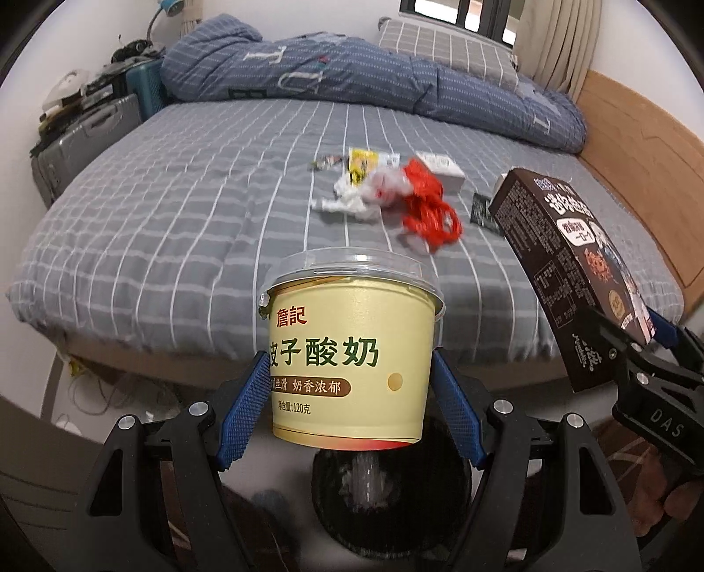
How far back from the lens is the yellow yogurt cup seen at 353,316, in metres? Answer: 0.087 metres.
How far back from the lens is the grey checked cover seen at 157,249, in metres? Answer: 0.266 metres.
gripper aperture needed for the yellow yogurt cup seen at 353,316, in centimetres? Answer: 6.2 centimetres.
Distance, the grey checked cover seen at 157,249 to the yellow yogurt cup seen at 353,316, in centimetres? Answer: 29.9 centimetres.
